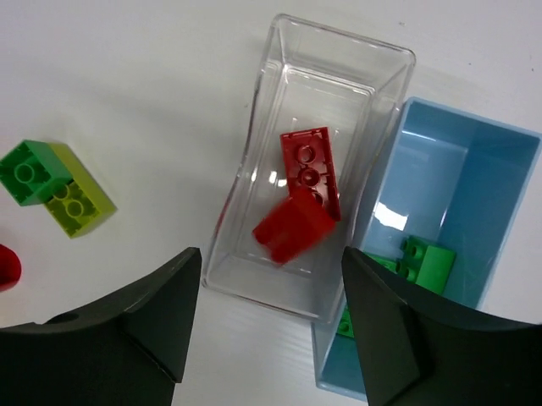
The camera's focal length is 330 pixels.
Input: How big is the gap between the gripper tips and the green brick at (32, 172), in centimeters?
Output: 18.5 cm
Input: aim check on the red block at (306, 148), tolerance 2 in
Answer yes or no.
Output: yes
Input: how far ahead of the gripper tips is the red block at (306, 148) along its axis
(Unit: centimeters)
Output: 9.5 cm
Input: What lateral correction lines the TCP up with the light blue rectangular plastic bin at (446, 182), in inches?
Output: 5.0 in right
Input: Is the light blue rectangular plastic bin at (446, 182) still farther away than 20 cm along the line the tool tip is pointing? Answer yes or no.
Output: no
